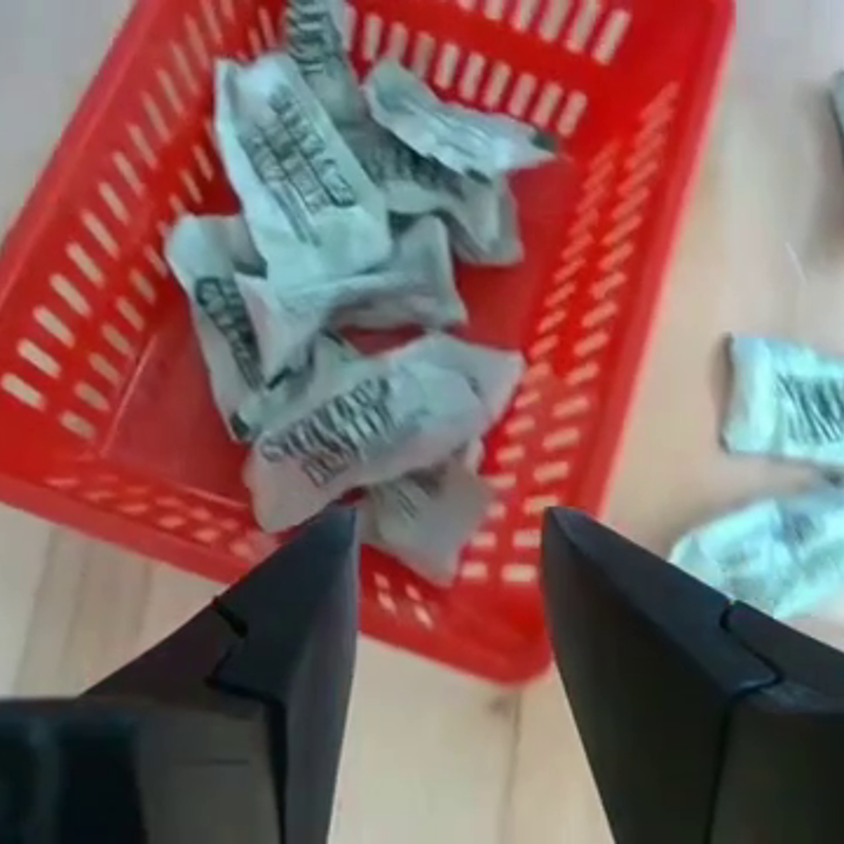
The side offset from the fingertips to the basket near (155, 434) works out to 6.6 cm left.
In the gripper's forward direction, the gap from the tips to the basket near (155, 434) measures 7.1 cm.
